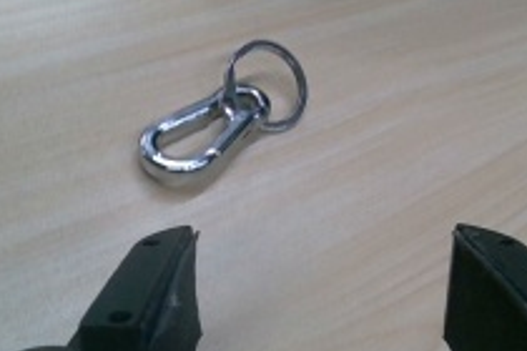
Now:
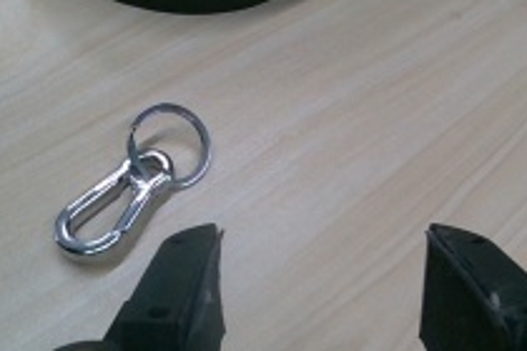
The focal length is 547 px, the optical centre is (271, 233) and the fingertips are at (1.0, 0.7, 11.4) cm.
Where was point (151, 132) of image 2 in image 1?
[247, 72]
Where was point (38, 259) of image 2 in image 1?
[115, 170]
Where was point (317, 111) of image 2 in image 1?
[411, 90]
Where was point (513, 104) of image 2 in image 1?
out of view
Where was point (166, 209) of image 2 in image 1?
[254, 149]
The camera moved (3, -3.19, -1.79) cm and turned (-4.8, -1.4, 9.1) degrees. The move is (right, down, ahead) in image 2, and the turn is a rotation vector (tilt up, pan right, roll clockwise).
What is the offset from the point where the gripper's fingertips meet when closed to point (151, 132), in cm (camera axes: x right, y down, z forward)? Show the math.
Match in image 1: (247, 72)
Lens distortion: small
Without the rotation = (247, 72) rotated by (4.8, 1.4, -9.1) degrees = (230, 26)
Disparity in y = 26 − 132 = -106 px
Pixels from centre = 26 − 233 = -207 px
Depth = (focal length × move down − pixels from centre × move ahead) / disparity = (547 × (-3.19) − (-207) × (-1.79)) / (-106) = (-1744.93 − 370.53) / (-106) = -2115.46 / (-106) = 20.0 cm
Right of the camera = (x − centre x) × depth / focal length = (151 − 271) × 20.0 / 547 = -4.4 cm
Down from the camera = (y − centre y) × depth / focal length = (132 − 233) × 20.0 / 547 = -3.7 cm
Offset = (right, down, depth) − fingertips = (-4.4, -3.7, 20.0) − (1.0, 0.7, 11.4) = (-5.4, -4.4, 8.6) cm
If I closed now, would that point be between the fingertips? no
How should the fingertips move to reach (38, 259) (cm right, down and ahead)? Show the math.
Match in image 1: (115, 170)
Lens distortion: small
Without the rotation = (115, 170) rotated by (4.8, 1.4, -9.1) degrees = (116, 148)
Disparity in y = 148 − 259 = -111 px
Pixels from centre = 148 − 233 = -85 px
Depth = (focal length × move down − pixels from centre × move ahead) / disparity = (547 × (-3.19) − (-85) × (-1.79)) / (-111) = (-1744.93 − 152.15) / (-111) = -1897.08 / (-111) = 17.1 cm
Right of the camera = (x − centre x) × depth / focal length = (38 − 271) × 17.1 / 547 = -7.3 cm
Down from the camera = (y − centre y) × depth / focal length = (259 − 233) × 17.1 / 547 = 0.8 cm
Offset = (right, down, depth) − fingertips = (-7.3, 0.8, 17.1) − (1.0, 0.7, 11.4) = (-8.3, 0.1, 5.7) cm
If I closed now, would that point be between the fingertips? no
